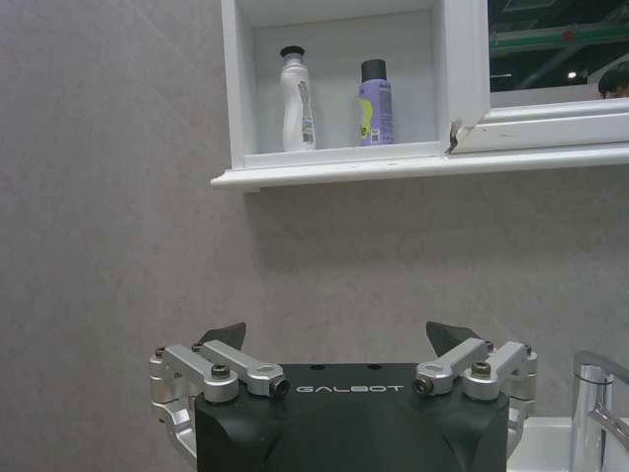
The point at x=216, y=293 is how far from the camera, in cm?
48.7 centimetres

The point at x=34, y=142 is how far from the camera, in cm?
50.2 centimetres

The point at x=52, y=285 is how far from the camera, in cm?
51.3 centimetres

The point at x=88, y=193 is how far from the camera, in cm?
49.8 centimetres

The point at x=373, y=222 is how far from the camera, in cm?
45.8 centimetres

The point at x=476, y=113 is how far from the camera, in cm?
35.5 centimetres

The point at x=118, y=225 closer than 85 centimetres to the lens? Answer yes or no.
yes

